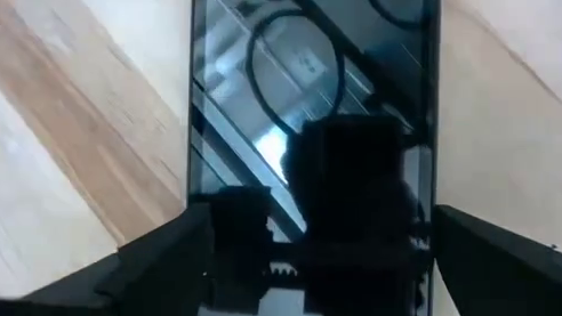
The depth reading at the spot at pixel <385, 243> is 11.8 centimetres.
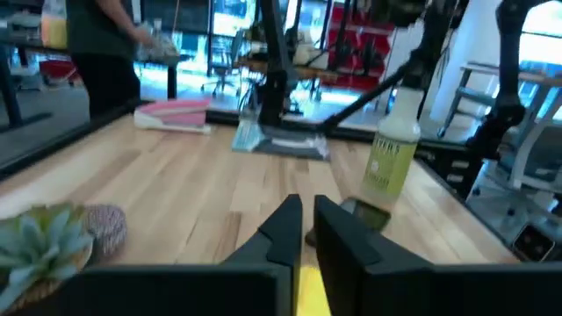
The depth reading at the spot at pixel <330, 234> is 7.9 centimetres.
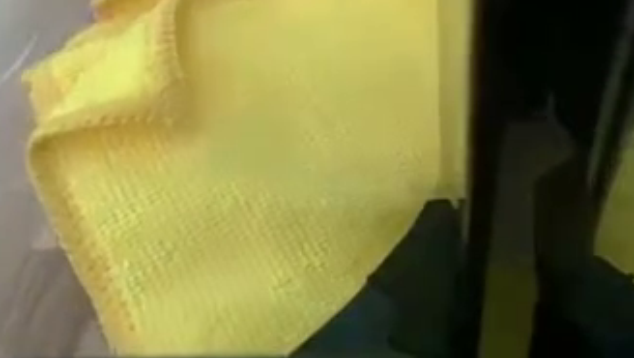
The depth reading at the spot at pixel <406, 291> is 7.3 centimetres.
